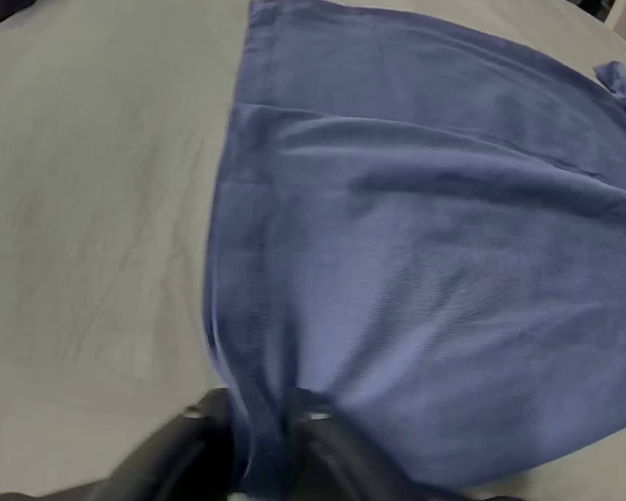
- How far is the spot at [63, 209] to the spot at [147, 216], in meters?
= 0.065
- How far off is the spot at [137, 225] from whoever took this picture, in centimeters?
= 16.2
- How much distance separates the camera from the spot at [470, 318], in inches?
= 7.1
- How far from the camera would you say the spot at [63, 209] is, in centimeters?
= 16.1
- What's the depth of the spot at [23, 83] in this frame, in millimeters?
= 221
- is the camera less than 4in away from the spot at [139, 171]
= no
